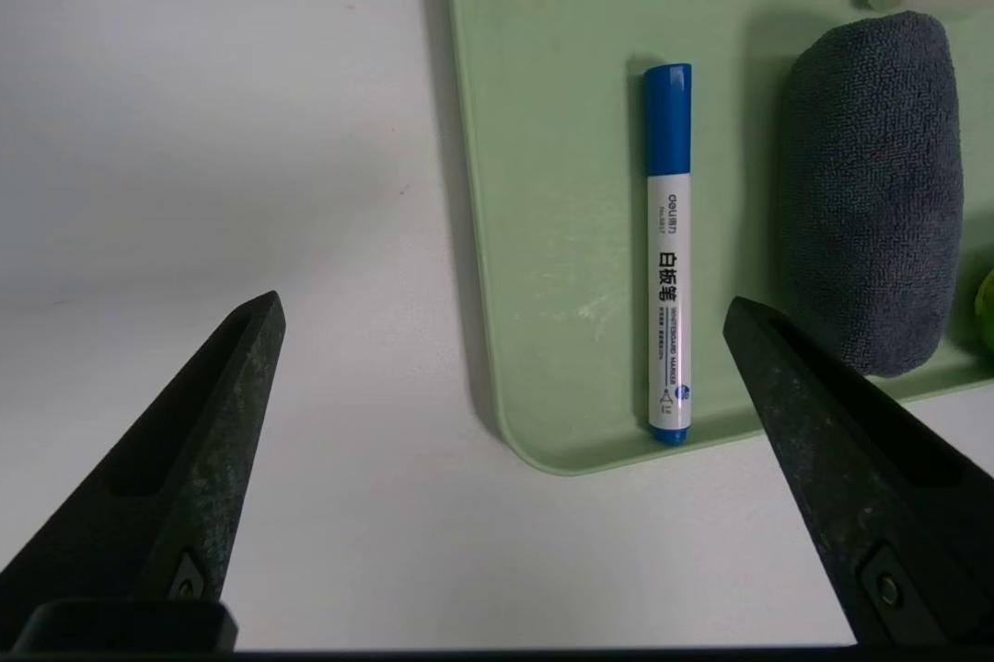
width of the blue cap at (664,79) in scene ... 1.6cm
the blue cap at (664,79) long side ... 3.7cm
